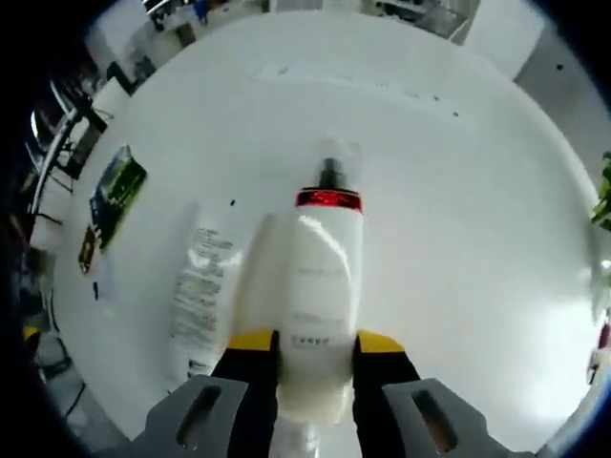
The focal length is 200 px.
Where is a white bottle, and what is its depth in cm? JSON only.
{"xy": [326, 252], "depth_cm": 9.5}
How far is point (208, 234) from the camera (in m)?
0.140
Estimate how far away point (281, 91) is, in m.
0.182
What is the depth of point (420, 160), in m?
0.155
